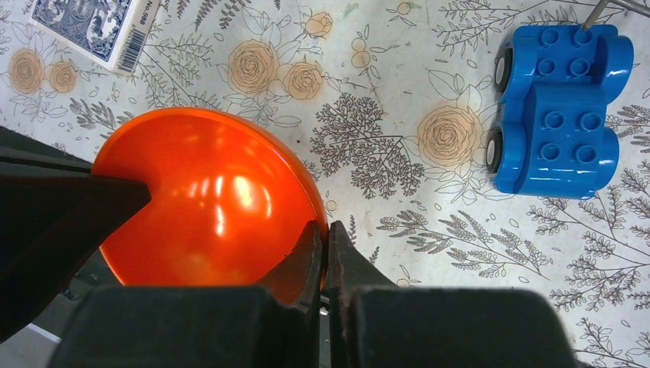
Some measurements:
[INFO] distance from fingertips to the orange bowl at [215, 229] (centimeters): 6
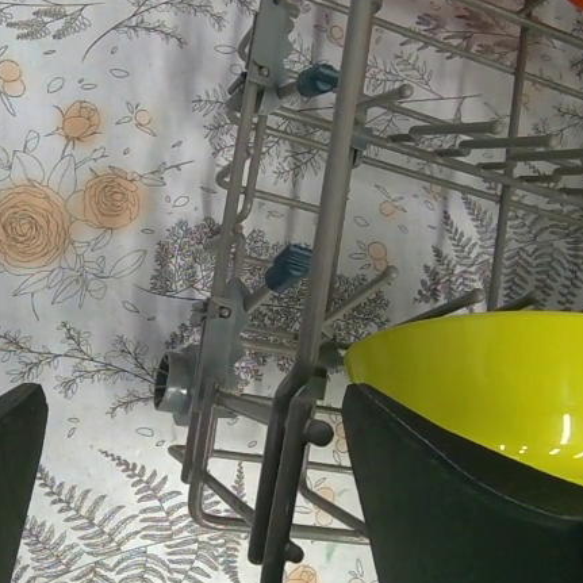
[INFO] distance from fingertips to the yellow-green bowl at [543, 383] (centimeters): 11
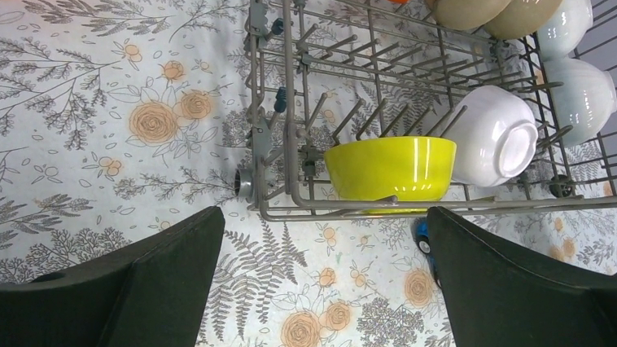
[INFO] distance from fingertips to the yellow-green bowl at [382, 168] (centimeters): 11
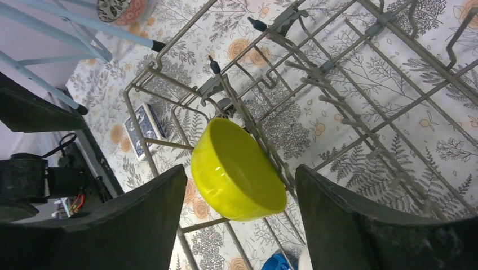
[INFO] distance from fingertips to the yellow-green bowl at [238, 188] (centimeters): 5
